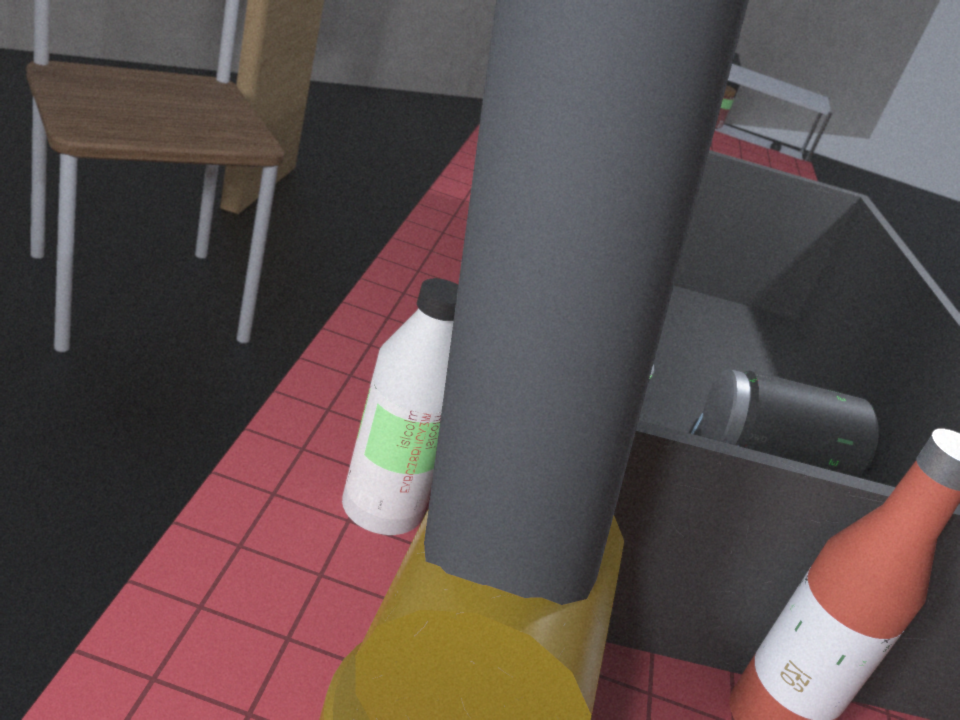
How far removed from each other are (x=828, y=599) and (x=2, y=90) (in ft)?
9.96

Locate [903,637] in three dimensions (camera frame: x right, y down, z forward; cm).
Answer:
(27.5, 18.1, 60.7)

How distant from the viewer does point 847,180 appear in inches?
183.25

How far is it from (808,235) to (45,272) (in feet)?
5.66

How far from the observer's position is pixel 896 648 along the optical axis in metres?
0.61

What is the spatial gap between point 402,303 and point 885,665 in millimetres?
531

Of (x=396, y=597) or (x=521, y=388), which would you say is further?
(x=396, y=597)

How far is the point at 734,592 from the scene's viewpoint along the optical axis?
0.59 m

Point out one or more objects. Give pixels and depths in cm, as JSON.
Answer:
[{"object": "bottle", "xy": [403, 418], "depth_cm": 60.0}]

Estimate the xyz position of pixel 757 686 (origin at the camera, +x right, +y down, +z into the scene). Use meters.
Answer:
(0.173, 0.203, 0.581)

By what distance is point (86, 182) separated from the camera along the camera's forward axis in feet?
8.31

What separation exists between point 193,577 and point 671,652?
0.32m

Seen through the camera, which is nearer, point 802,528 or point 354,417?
point 802,528

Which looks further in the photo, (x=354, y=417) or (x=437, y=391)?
(x=354, y=417)

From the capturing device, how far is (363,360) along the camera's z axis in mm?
826

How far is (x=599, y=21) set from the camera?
279 mm

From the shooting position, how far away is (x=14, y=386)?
1.79 meters

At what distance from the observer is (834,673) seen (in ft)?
1.78
